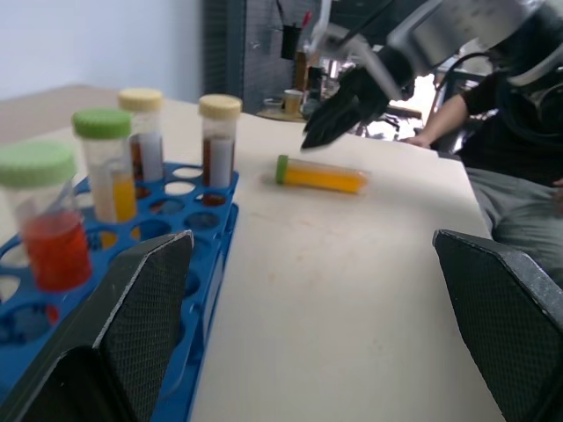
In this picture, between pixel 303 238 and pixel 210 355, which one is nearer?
pixel 210 355

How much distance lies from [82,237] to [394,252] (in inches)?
10.10

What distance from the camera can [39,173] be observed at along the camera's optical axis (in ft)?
0.497

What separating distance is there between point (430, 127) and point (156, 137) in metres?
0.903

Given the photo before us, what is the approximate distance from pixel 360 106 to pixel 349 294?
231 millimetres

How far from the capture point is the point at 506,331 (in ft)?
0.225

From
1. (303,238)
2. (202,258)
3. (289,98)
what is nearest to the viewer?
(202,258)

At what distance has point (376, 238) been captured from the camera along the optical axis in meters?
0.345

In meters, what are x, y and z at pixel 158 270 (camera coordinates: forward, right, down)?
(0.077, -0.027, 0.013)

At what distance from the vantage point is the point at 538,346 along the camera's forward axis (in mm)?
61

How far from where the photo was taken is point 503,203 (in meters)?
1.047

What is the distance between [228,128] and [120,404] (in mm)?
248

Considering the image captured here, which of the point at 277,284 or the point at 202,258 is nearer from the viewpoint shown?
the point at 202,258

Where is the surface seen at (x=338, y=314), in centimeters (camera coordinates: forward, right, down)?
(25.1, 4.1, 7.4)

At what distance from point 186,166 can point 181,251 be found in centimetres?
27.1

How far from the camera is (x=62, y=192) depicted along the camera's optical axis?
16.5 centimetres

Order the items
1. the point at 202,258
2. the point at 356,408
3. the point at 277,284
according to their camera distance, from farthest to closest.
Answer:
the point at 277,284, the point at 202,258, the point at 356,408

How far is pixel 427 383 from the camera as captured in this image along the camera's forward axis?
0.682 feet

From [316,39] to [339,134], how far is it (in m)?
0.114

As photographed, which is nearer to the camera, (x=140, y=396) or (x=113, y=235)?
(x=140, y=396)

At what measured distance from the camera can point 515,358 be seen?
0.217ft

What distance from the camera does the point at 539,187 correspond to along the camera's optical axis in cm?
101.6

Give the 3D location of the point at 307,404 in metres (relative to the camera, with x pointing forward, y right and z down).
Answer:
(0.189, 0.014, 0.106)
